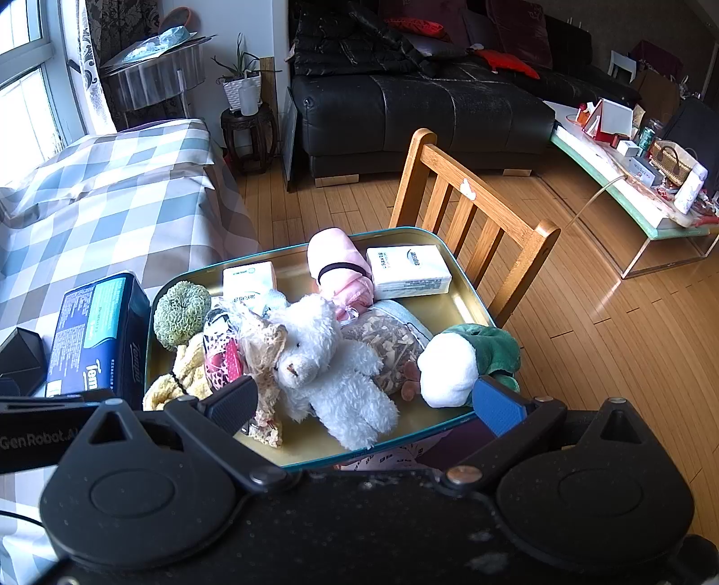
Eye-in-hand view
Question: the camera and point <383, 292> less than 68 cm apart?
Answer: Yes.

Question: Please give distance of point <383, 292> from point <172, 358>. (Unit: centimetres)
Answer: Around 20.2 cm.

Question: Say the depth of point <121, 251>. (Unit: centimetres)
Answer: Around 35.7 cm.

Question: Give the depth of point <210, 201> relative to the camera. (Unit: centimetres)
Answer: Around 45.6 cm.

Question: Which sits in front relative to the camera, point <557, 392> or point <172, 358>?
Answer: Point <172, 358>.

